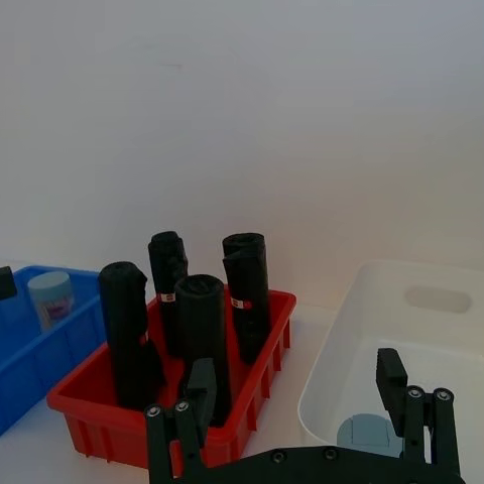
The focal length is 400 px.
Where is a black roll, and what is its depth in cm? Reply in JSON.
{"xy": [244, 249], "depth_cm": 42.8}
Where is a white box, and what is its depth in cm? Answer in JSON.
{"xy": [473, 333], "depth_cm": 48.3}
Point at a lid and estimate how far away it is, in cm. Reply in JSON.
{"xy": [49, 286], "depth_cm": 51.1}
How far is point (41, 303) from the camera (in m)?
0.515
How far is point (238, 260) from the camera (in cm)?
42.6
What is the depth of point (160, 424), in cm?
13.2
